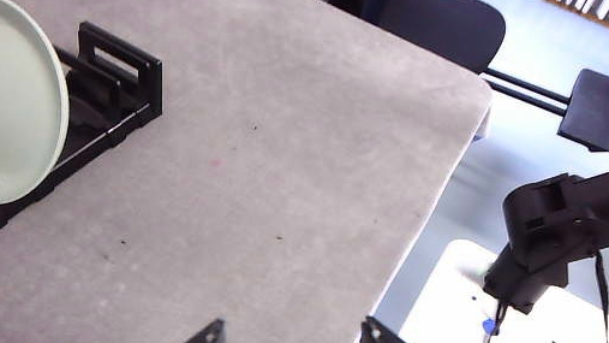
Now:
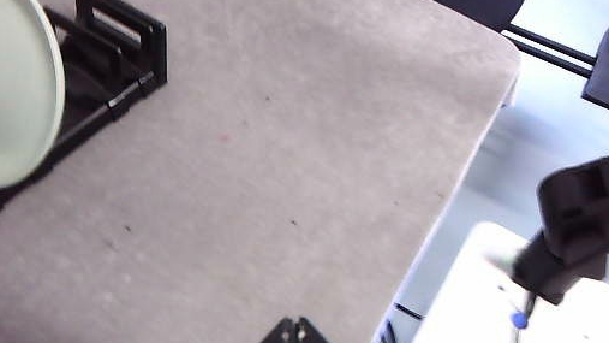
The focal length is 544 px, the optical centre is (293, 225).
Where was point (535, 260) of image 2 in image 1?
[503, 271]
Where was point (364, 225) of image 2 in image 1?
[345, 241]
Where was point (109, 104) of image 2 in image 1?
[108, 131]
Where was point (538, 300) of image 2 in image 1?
[509, 309]
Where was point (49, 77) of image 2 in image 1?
[55, 104]
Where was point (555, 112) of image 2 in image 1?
[536, 152]
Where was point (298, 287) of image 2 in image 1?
[282, 295]
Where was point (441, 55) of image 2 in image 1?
[417, 91]
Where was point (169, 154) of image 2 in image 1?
[163, 176]
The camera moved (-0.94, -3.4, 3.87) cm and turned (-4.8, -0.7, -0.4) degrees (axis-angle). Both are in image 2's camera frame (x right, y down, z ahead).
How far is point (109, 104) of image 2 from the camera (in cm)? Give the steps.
Match in image 1: (108, 131)
Lens distortion: small
With the camera's turn undone = (108, 131) rotated by (4.8, 0.7, 0.4) degrees = (113, 82)
Disparity in y = 82 − 104 = -22 px
Pixels from centre = 82 − 225 = -143 px
Depth = (focal length × move down − pixels from centre × move ahead) ÷ disparity = (544 × (-3.4) − (-143) × 3.87) ÷ (-22) = (-1849.6 − (-553.41)) ÷ (-22) = -1296.19 ÷ (-22) = 58.9 cm
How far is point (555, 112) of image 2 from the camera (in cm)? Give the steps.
Match in image 1: (536, 152)
Lens distortion: small
With the camera's turn undone = (536, 152) rotated by (4.8, 0.7, 0.4) degrees = (548, 106)
Disparity in x = 548 − 555 = -7 px, too small to triangulate
Estimated depth ≈ 205.8 cm
